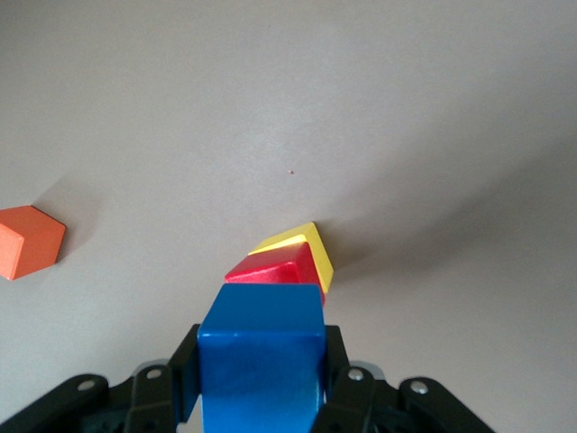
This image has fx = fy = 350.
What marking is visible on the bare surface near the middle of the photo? There is a tiny reddish speck on the surface.
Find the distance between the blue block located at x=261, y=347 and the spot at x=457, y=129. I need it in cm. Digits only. 22.8
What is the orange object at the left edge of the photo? An orange block.
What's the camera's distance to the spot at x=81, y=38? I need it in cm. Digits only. 32.0
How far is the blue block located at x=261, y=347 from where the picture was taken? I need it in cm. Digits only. 13.1
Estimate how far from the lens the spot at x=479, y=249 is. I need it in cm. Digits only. 28.1
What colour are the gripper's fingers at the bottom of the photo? The gripper's fingers are black.
